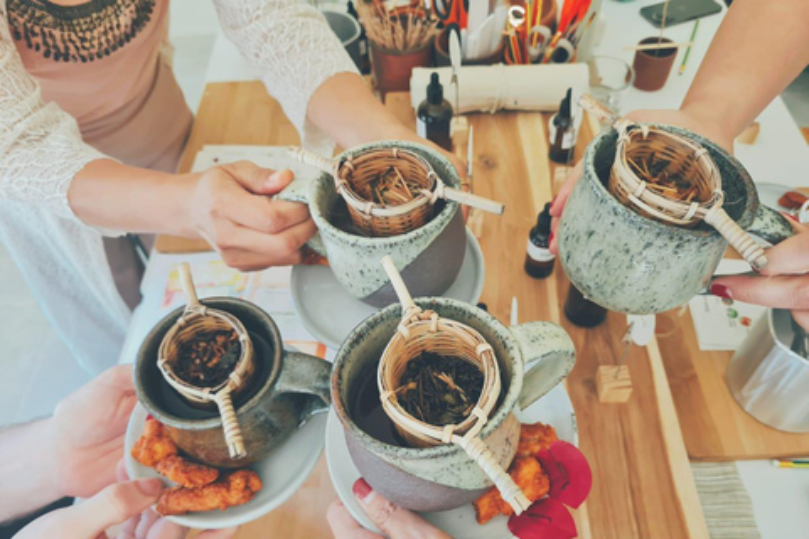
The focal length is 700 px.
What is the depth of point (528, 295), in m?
0.684
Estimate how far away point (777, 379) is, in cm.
61.4
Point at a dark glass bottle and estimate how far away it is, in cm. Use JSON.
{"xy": [435, 115], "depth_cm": 80.5}
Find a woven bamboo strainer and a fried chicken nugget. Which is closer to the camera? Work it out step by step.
Woven bamboo strainer: at (442, 344), depth ≈ 43.0 cm
Fried chicken nugget: at (211, 494), depth ≈ 48.0 cm
Comparison: 43.0 < 48.0
Closer to the camera: woven bamboo strainer
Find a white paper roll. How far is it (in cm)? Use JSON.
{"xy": [503, 86], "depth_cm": 84.8}
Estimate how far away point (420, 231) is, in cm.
45.7
